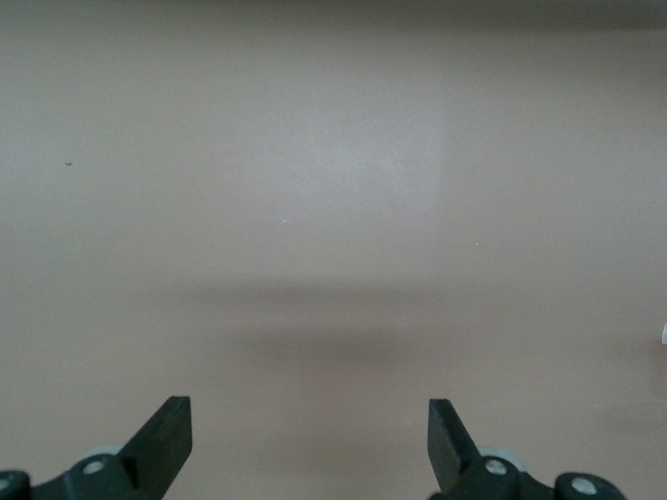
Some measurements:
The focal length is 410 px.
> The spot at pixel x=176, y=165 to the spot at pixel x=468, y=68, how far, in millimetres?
Approximately 432 mm
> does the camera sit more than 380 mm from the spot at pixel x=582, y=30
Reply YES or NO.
YES
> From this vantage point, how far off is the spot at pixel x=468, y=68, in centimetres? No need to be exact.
Approximately 56 cm
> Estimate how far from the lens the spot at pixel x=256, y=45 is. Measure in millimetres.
Approximately 557 mm
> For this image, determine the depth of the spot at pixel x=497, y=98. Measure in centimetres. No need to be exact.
Approximately 56 cm
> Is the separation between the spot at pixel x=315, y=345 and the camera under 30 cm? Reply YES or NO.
NO
